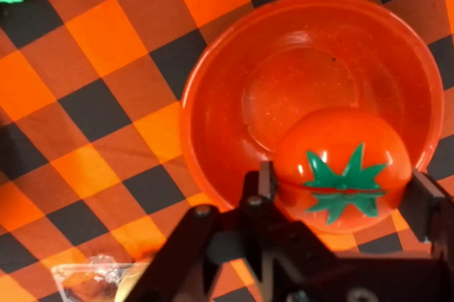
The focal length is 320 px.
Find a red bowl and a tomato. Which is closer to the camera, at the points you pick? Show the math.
Red bowl: at (320, 52), depth: about 22.9 cm
Tomato: at (342, 165), depth: about 13.5 cm
Depths: 13.5 < 22.9
Closer to the camera: tomato
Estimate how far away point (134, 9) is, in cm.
21.6
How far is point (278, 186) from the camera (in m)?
0.15
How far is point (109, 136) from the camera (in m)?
0.26
